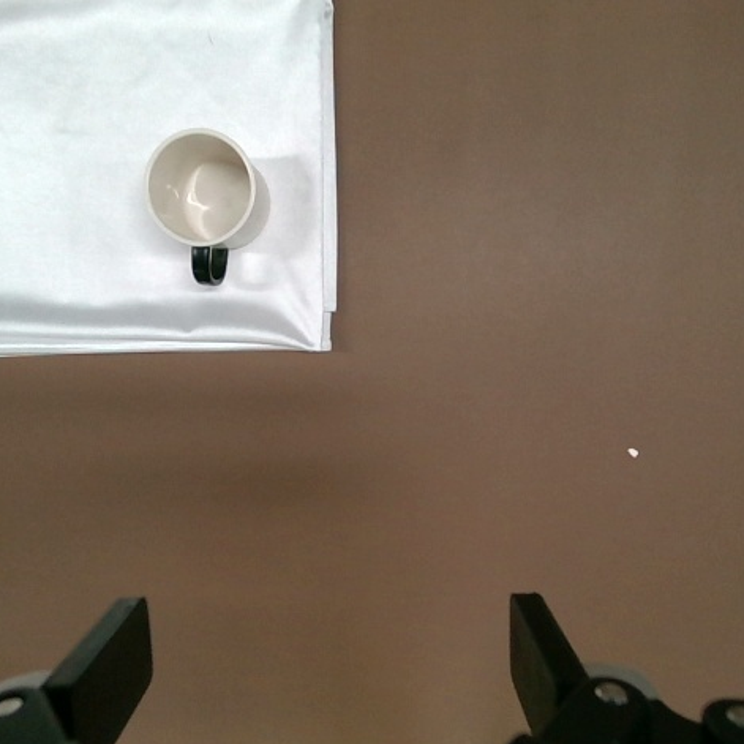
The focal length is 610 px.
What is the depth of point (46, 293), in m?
0.600
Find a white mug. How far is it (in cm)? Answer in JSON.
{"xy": [207, 196], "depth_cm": 58.8}
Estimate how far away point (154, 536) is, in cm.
63.1
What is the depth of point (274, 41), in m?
0.566
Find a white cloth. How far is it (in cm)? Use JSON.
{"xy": [18, 114], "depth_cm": 58.5}
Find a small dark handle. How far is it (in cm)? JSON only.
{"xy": [207, 259], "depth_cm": 55.0}
